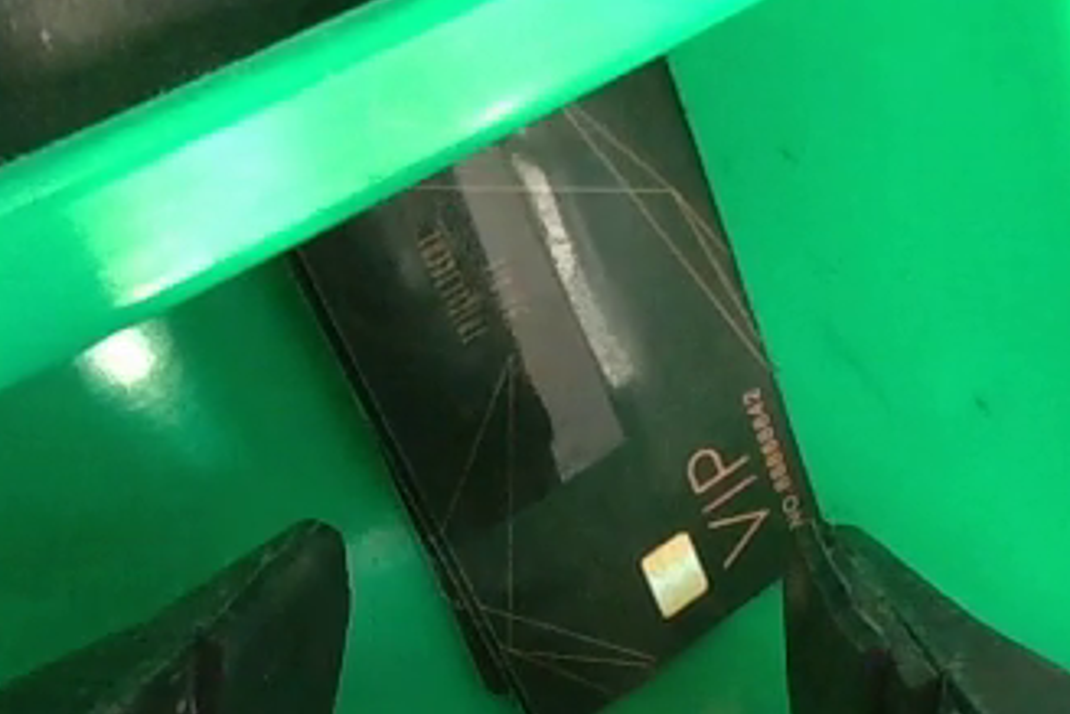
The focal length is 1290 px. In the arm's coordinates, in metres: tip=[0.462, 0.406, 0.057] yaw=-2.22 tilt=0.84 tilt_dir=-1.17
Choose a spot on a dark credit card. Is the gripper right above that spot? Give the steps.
Dark credit card: pixel (539, 321)
Where the gripper would land: (477, 498)
Gap right in the picture ~ 0.009 m
Gap up in the picture ~ 0.023 m
Picture right, in the arm's axes = (cos(yaw), sin(yaw)) = (cos(-2.22), sin(-2.22)) = (-0.605, -0.797)
Picture up, in the arm's axes = (-sin(yaw), cos(yaw)) = (0.797, -0.605)
Move = gap right * picture right + gap up * picture up = 0.009 * (-0.605, -0.797) + 0.023 * (0.797, -0.605) = (0.013, -0.021) m
Goal = tip + move = (0.462, 0.406) + (0.013, -0.021) = (0.475, 0.385) m
Distance to move = sqrt(0.013**2 + (-0.021)**2) = 0.025 m
Lined up (within 0.02 m)? 0.025 >= 0.02, so no
